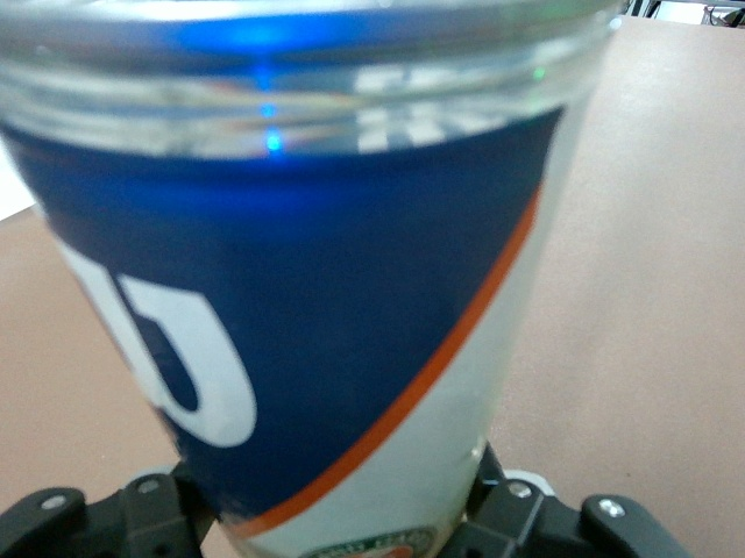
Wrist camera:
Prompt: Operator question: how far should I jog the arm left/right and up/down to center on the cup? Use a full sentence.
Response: The in-plane displacement between the gripper axis and the cup amounts to 0.4 cm left and 8.5 cm up.

